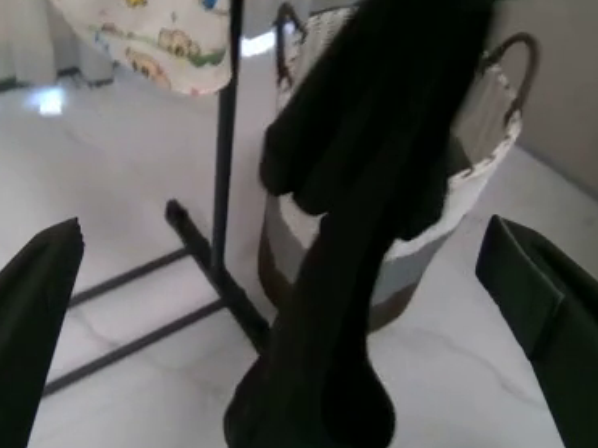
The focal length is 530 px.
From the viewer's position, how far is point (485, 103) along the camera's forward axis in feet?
2.650

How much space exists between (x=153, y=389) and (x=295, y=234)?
37.0cm

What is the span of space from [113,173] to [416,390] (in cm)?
78.5

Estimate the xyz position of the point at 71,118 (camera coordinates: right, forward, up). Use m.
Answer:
(-0.566, 1.257, 0.264)

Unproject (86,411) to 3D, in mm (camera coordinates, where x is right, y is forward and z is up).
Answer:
(-345, 802, -306)

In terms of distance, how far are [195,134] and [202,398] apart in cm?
68.4

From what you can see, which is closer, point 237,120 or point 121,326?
point 121,326

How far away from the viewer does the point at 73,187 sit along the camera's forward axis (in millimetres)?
1113

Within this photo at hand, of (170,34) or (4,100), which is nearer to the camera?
(170,34)

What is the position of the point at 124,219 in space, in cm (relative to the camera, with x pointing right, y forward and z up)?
(-37.0, 107.8, 0.9)

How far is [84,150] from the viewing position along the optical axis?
3.915 ft

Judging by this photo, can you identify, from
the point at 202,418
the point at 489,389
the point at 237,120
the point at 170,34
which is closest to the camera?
the point at 170,34

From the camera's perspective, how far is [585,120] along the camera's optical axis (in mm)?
1350

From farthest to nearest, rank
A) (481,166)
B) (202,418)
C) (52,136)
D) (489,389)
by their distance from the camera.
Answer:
(52,136) → (489,389) → (202,418) → (481,166)

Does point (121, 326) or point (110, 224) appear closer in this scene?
point (121, 326)

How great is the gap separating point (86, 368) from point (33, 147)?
23.54 inches

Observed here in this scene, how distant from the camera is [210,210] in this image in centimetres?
113.8

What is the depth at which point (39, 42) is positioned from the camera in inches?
47.47

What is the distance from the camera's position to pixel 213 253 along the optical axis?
94.7 centimetres

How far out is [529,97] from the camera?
4.667ft

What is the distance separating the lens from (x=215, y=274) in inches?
38.82

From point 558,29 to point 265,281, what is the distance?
3.126 ft

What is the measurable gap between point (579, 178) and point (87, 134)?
123.0cm
